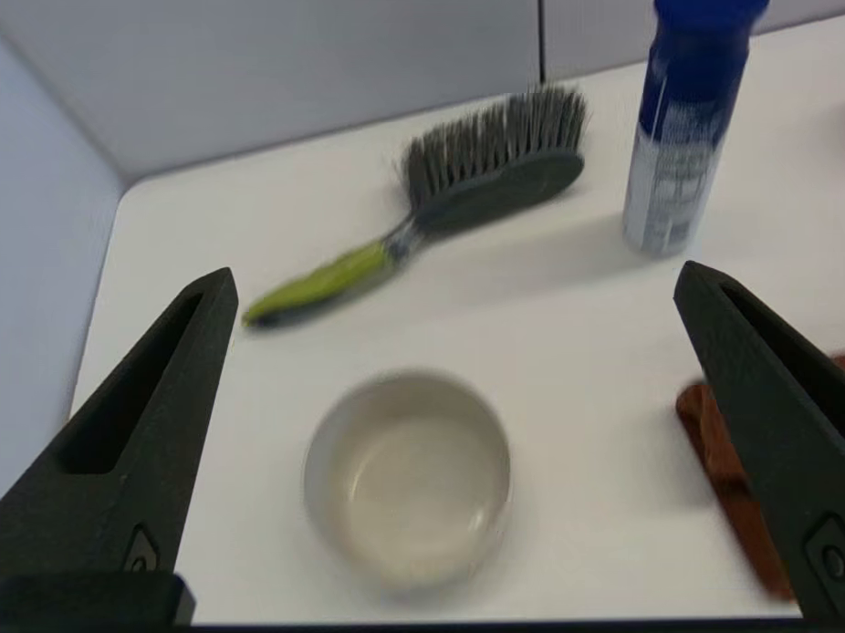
Query: Hey, how wide's the bowl? Measure in inches. Return JSON.
Result: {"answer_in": 4.5}
Query: Please compare the bowl and the brush and say which is nearer to the camera. Return JSON.
Result: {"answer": "bowl"}
